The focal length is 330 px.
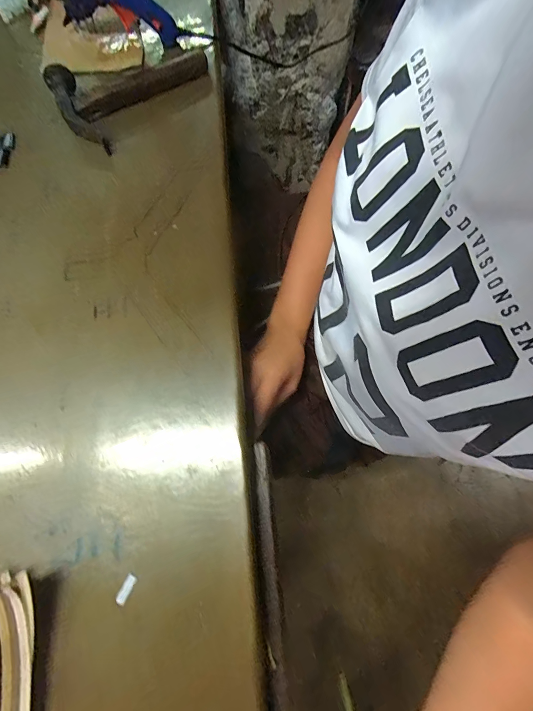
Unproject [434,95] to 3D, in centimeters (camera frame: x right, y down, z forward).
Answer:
(9.6, -14.9, 19.1)

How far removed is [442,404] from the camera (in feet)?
0.583

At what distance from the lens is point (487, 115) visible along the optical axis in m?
0.158

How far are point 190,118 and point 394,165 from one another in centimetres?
33.7

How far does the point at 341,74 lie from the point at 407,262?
0.581 metres

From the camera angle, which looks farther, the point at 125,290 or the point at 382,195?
the point at 125,290

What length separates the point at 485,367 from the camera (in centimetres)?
16.4

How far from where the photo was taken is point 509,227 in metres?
0.151

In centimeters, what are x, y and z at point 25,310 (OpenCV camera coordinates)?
(-23.9, -4.5, 33.2)

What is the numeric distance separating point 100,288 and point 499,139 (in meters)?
0.332

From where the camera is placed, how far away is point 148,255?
34.4 centimetres

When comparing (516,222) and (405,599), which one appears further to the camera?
(405,599)

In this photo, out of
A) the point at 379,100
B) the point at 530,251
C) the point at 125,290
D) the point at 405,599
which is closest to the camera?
the point at 530,251

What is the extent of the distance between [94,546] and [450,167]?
0.351 m

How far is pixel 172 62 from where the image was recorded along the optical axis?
409 millimetres

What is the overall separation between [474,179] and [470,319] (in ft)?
0.219

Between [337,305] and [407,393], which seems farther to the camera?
[337,305]

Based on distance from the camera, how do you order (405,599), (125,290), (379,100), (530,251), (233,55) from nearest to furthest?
(530,251) → (379,100) → (125,290) → (233,55) → (405,599)

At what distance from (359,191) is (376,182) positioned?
0.014 metres

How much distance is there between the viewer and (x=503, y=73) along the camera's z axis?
0.153m

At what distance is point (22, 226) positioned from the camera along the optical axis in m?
0.360

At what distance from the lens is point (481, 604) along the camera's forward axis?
0.919ft

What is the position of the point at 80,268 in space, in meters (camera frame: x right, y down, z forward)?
(-0.188, -0.088, 0.337)
